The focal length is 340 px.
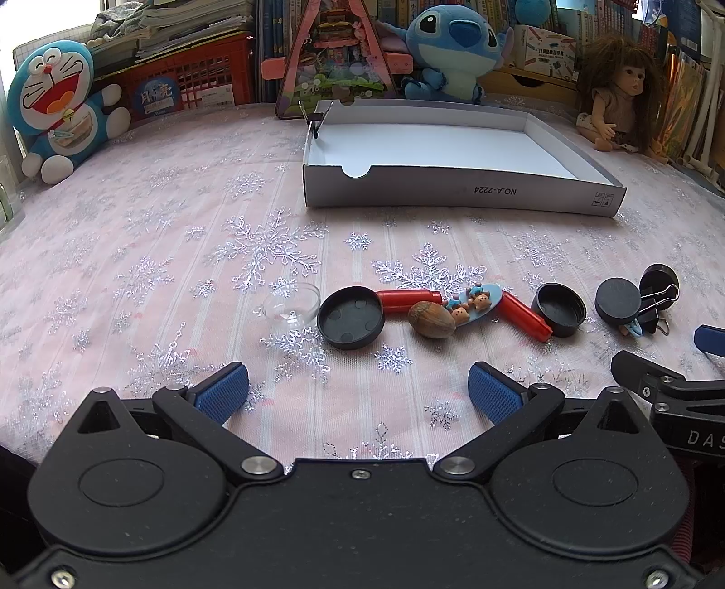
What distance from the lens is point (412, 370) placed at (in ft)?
0.507

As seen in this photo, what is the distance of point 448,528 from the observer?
0.044 meters

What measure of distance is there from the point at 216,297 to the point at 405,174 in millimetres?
154

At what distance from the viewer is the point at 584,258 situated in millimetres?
219

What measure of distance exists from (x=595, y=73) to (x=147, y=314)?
2.312 ft

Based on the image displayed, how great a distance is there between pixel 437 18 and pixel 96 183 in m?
0.522

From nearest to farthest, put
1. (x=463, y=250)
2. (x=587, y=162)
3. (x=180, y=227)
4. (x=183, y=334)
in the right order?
(x=183, y=334) → (x=463, y=250) → (x=180, y=227) → (x=587, y=162)

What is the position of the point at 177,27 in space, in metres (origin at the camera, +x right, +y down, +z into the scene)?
(-0.305, -0.430, 0.376)

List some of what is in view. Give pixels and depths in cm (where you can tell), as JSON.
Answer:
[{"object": "clear dish", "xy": [292, 305]}, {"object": "shallow white box", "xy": [458, 194], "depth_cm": 24.7}, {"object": "pink snowflake cloth", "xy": [159, 236], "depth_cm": 23.2}, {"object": "nut", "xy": [432, 320], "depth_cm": 16.2}, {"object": "black binder clip", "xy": [314, 123], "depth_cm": 32.2}, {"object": "red basket", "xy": [190, 82], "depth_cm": 46.0}]

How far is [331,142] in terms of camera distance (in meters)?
0.352

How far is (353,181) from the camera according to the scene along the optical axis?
23.6 cm

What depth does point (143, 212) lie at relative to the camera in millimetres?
261

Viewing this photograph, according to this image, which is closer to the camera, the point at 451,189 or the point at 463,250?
the point at 463,250

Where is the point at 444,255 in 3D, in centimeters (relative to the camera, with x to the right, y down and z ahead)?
(5.4, -2.0, 21.5)

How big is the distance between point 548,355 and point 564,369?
0.012 meters

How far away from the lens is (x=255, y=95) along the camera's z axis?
507 millimetres

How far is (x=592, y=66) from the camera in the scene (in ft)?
1.297

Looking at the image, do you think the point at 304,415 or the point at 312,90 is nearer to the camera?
the point at 304,415
